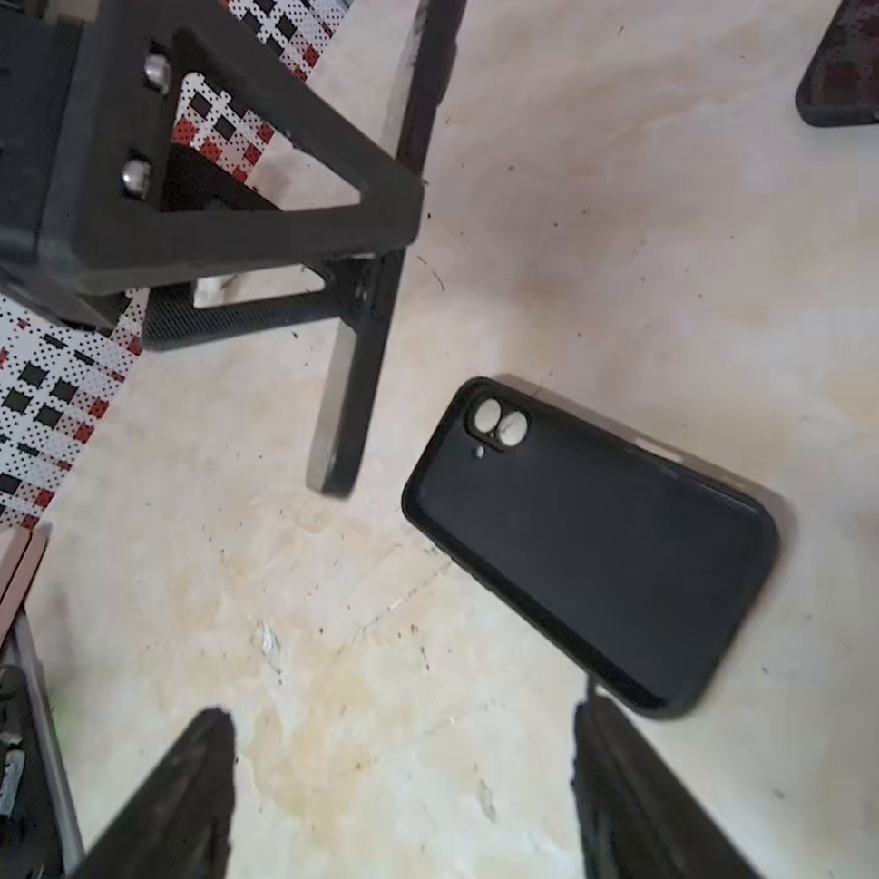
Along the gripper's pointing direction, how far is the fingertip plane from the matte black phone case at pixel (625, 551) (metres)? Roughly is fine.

Roughly 0.11m ahead of the tips.

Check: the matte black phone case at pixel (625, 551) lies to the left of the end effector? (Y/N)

N

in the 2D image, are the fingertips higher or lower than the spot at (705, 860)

In the 2D image, the fingertips appear higher than the spot at (705, 860).

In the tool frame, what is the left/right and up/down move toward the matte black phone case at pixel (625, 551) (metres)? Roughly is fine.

It's 0.08m to the right and 0.06m down in the gripper's frame.

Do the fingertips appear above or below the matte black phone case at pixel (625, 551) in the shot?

In the shot, the fingertips are below the matte black phone case at pixel (625, 551).

